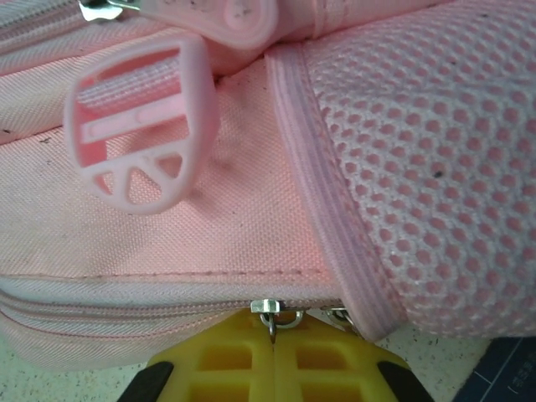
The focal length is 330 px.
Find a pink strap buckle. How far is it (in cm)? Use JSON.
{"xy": [88, 131], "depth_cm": 7.1}
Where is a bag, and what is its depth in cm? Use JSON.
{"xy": [363, 177], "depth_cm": 6.4}
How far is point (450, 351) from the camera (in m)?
0.20
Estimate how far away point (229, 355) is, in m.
0.07
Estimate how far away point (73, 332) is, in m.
0.10
